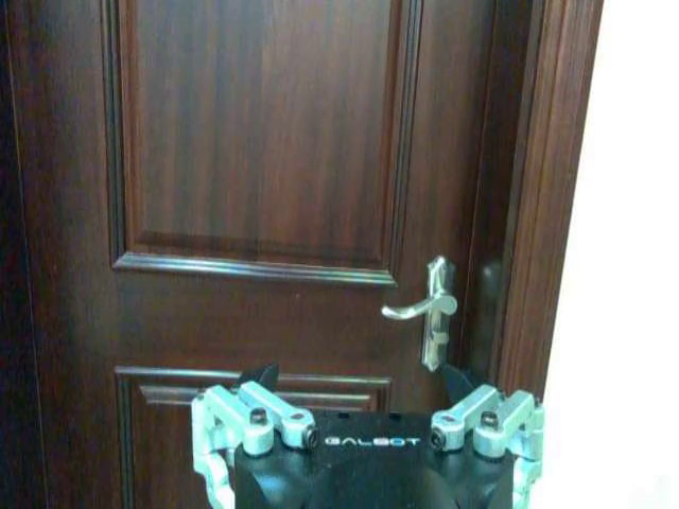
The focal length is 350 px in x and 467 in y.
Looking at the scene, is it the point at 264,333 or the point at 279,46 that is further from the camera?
the point at 264,333

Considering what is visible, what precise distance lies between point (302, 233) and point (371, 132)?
175 mm

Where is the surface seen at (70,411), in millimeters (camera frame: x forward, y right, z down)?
(624, -498, 209)

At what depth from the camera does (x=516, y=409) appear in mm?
147

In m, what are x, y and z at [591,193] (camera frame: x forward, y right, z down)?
(0.546, 0.392, -0.078)

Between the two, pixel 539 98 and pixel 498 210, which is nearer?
pixel 539 98

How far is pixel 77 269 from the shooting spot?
0.585 meters

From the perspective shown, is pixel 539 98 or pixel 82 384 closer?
pixel 539 98

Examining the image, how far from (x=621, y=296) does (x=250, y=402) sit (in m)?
0.665

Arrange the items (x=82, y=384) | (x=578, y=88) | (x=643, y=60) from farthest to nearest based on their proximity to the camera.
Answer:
(x=82, y=384) → (x=643, y=60) → (x=578, y=88)

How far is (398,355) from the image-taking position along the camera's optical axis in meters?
0.644

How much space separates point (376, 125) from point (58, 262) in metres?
0.563

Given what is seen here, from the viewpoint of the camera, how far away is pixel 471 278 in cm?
59.7

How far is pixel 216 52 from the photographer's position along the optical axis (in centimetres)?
54.8

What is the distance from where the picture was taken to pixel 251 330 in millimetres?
621

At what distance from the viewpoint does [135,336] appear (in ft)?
2.001

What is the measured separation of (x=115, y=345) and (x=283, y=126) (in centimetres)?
41.7

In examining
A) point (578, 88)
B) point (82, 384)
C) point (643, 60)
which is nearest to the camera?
point (578, 88)

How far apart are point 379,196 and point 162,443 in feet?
1.736

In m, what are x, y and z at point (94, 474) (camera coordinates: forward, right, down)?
(0.648, -0.471, 0.306)

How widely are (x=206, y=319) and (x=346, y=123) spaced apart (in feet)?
1.165

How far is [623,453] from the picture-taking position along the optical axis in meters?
0.637

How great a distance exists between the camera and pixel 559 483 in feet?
2.076
